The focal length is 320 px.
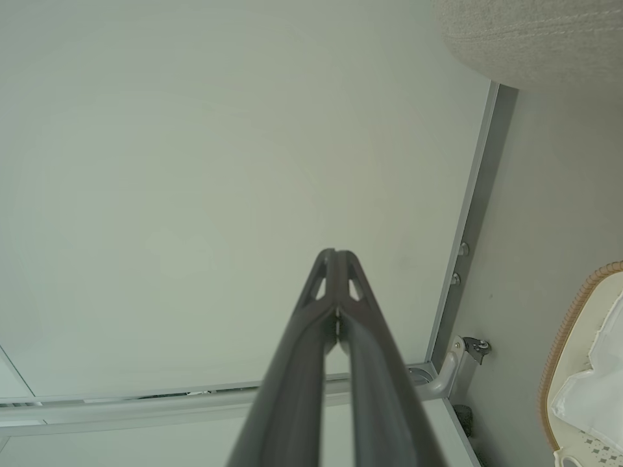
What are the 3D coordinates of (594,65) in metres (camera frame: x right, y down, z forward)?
(0.169, -0.102, 0.181)

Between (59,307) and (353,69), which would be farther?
(59,307)

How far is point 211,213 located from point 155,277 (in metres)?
0.217

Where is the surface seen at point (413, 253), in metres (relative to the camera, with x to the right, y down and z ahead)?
(0.261, 0.050, 0.800)

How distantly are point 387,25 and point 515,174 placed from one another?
41.2 centimetres

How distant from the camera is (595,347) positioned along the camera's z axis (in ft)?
1.177

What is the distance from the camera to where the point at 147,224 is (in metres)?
0.708

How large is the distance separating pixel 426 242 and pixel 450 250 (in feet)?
0.242

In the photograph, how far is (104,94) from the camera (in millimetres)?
599

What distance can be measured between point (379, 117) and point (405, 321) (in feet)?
1.849

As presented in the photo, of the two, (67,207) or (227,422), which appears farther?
(227,422)

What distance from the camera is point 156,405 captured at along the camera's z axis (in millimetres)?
871

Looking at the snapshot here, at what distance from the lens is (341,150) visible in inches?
26.92

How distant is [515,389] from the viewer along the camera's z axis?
0.661 meters

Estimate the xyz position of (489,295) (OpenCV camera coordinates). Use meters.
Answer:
(0.454, 0.156, 0.772)

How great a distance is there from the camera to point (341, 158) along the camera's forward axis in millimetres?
690

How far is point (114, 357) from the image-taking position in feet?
2.823

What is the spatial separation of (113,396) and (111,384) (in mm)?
53

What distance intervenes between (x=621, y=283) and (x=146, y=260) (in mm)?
827

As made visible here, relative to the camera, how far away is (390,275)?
0.825 meters

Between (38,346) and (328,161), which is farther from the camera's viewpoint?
(38,346)
